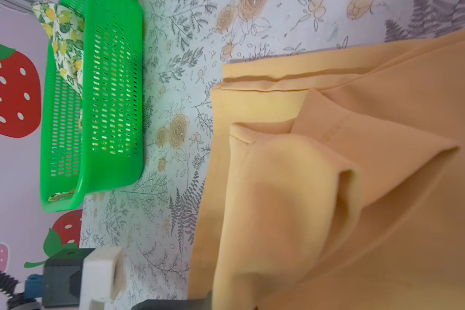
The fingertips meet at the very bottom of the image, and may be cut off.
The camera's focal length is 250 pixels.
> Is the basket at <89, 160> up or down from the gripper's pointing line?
down
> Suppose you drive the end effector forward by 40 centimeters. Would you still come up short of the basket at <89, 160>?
no
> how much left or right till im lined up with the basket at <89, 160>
176 millimeters to the left
